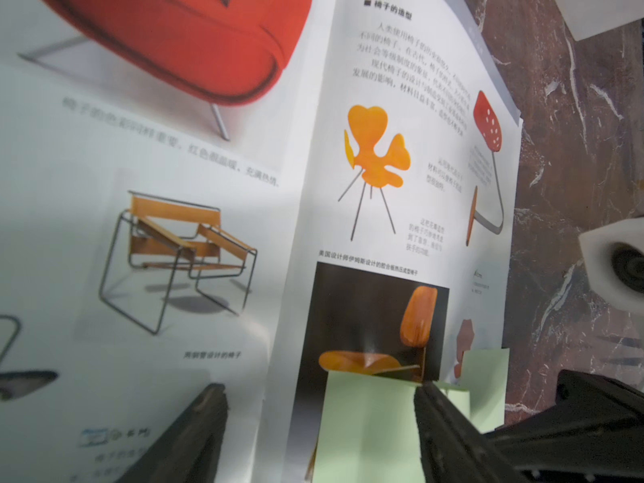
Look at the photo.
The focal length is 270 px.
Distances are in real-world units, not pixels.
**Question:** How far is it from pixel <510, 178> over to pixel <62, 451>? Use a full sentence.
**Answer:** The actual distance between pixel <510, 178> and pixel <62, 451> is close to 0.276 m.

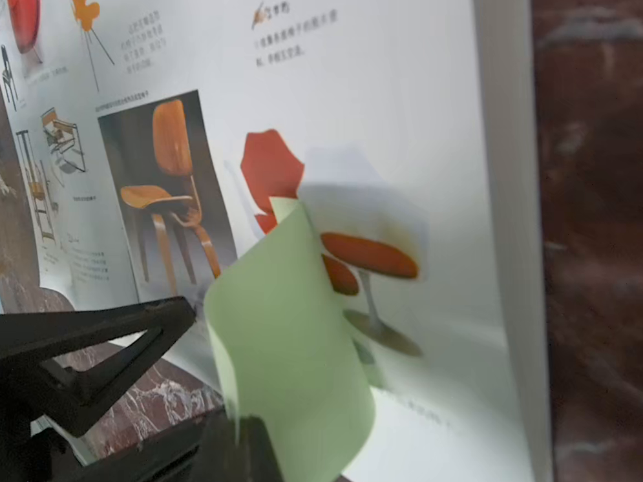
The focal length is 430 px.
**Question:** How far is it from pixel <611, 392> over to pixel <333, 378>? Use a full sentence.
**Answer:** The actual distance between pixel <611, 392> and pixel <333, 378> is close to 0.055 m.

